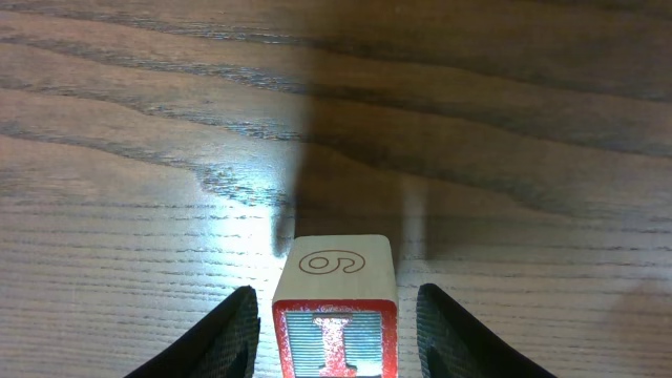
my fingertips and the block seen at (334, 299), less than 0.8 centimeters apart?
no
